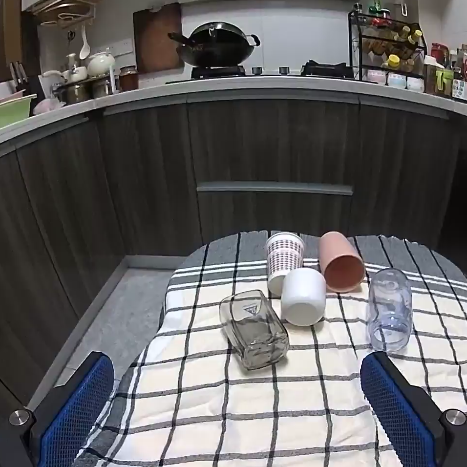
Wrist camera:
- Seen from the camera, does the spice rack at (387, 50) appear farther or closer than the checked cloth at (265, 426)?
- farther
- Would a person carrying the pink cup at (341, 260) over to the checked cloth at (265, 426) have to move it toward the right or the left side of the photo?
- left
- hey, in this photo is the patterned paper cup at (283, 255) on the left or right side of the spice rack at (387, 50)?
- left
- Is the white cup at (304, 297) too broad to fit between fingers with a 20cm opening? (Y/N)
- N
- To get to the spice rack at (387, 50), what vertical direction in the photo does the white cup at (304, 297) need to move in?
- up
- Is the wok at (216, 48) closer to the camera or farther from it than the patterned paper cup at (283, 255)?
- farther
